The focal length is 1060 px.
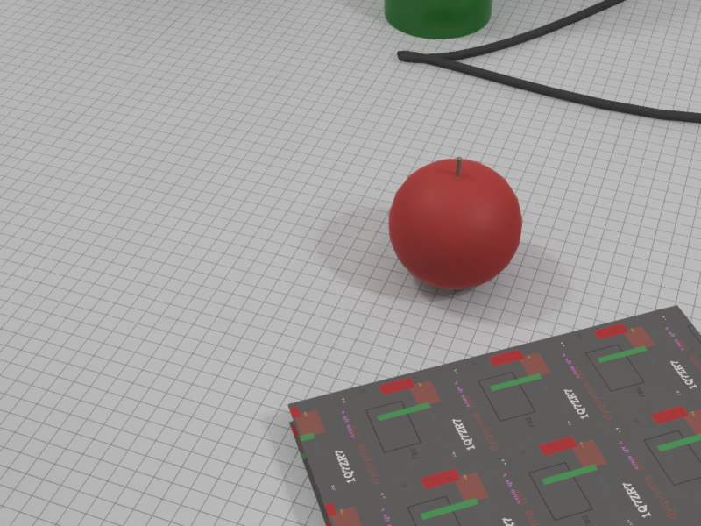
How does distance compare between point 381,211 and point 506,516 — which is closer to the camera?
point 506,516

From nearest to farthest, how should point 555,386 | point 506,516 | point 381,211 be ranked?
point 506,516 < point 555,386 < point 381,211

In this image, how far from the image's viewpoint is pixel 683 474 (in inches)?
17.24

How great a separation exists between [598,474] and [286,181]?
0.851 ft

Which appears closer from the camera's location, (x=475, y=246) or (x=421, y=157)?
(x=475, y=246)

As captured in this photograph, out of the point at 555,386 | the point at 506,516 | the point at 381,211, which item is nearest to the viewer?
the point at 506,516

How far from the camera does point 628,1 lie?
76.1 centimetres

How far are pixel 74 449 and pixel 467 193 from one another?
21.5 centimetres

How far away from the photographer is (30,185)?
61.2 cm

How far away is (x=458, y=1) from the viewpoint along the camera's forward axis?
70.8 cm

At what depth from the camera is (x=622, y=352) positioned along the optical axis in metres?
0.489

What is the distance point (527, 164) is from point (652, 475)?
0.233 metres

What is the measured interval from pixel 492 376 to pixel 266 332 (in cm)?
11.4

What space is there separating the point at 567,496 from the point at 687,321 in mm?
122

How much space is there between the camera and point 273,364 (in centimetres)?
50.5

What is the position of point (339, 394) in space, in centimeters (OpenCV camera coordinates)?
(-0.5, 5.8, 47.3)

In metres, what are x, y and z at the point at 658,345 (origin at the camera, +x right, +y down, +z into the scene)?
(0.143, 0.038, 0.492)

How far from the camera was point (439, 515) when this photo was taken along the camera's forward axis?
425 millimetres

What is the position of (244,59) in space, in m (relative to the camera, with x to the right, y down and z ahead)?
(-0.071, -0.137, 0.711)

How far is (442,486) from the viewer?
1.429 feet

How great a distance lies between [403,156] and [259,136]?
0.293ft

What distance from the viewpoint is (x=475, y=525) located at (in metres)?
0.421
